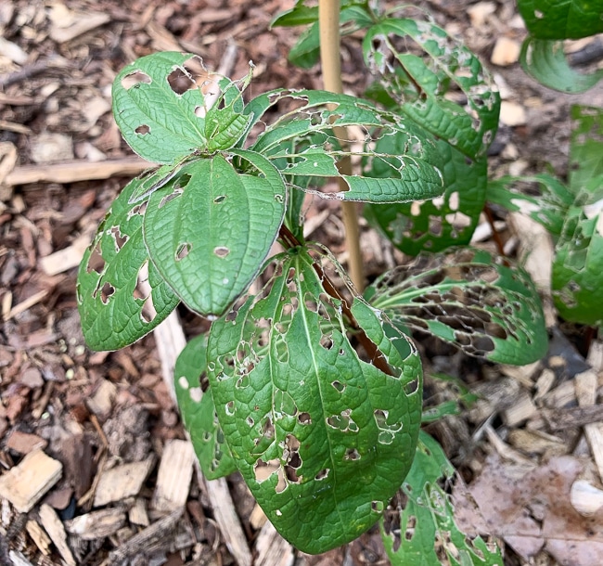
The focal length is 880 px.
**Question:** Report the depth value at the plant stem @ x=345, y=307.
(A) 171 millimeters (B) 375 millimeters
**Answer:** B

**Question:** i need the depth for the pale wood chip @ x=173, y=476
(A) 465 millimeters (B) 160 millimeters (C) 273 millimeters
**Answer:** A

**Question:** How far into the scene is the wood chip @ x=76, y=172, counting from the camera?
(A) 554 millimeters (B) 2284 millimeters (C) 1125 millimeters
**Answer:** A

**Question:** which is nearer, the point at x=44, y=122 or the point at x=189, y=213
(A) the point at x=189, y=213 (B) the point at x=44, y=122
**Answer:** A

**Question:** Which object, the point at x=458, y=161 or the leaf with holes @ x=314, y=403, has more distance to the camera?
(A) the leaf with holes @ x=314, y=403 (B) the point at x=458, y=161
**Answer:** B

**Question:** Depth estimate for the point at x=233, y=226, please.
(A) 305 millimeters (B) 429 millimeters
**Answer:** A

